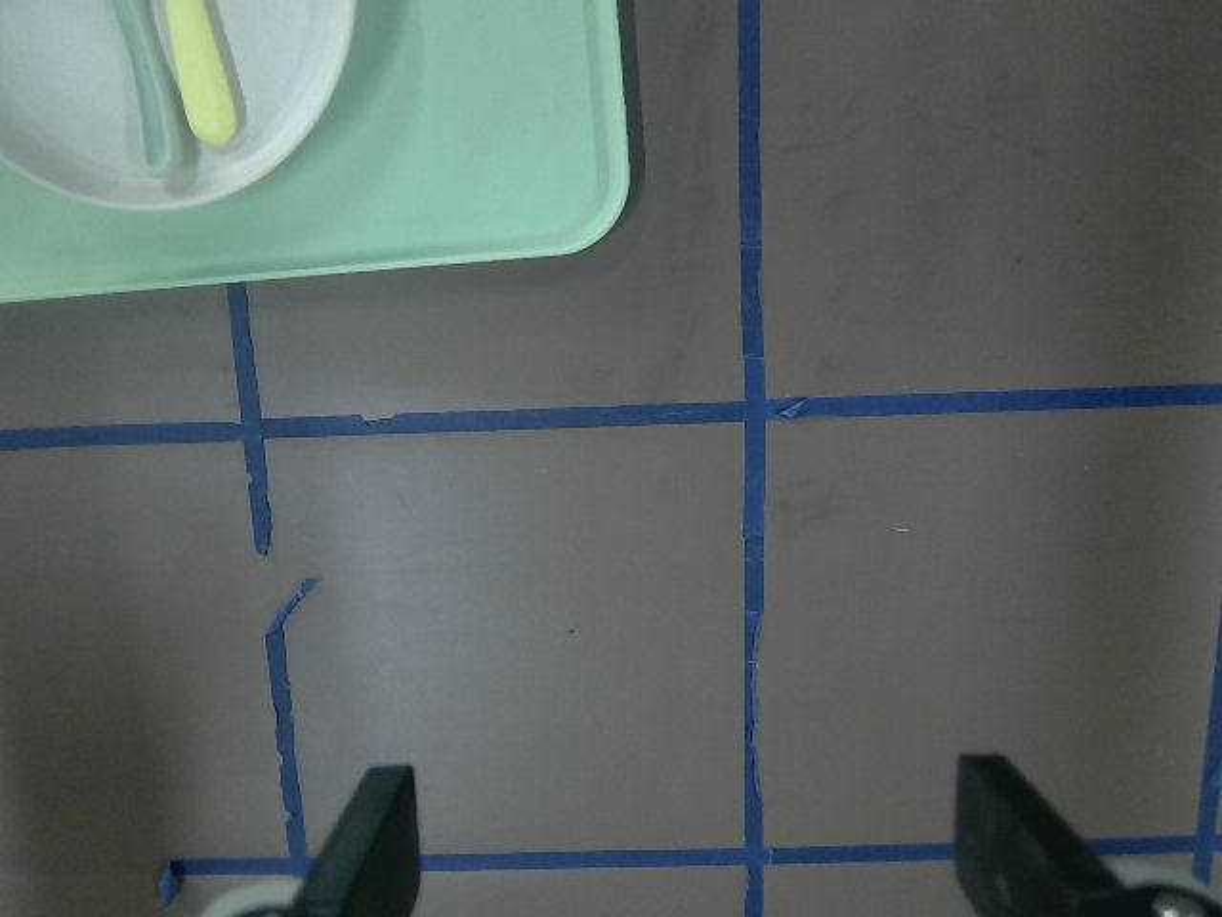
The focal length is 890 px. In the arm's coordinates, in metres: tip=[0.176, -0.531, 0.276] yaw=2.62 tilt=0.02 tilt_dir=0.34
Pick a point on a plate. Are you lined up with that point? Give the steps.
Plate: at (69, 113)
Going straight down, the gripper lands at: (652, 509)
Offset right in the picture: about -0.262 m
Offset up in the picture: about 0.193 m
Picture right, in the arm's axes = (cos(yaw), sin(yaw)) = (cos(2.62), sin(2.62)) = (-0.867, 0.498)
Picture up, in the arm's axes = (-sin(yaw), cos(yaw)) = (-0.498, -0.867)
Move = offset right * picture right + offset up * picture up = -0.262 * (-0.867, 0.498) + 0.193 * (-0.498, -0.867) = (0.131, -0.298) m
New position = tip + move = (0.176, -0.531) + (0.131, -0.298) = (0.307, -0.829) m
Distance to move = sqrt(0.131^2 + (-0.298)^2) = 0.326 m
Lined up (within 0.02 m)? 0.326 >= 0.02, so no
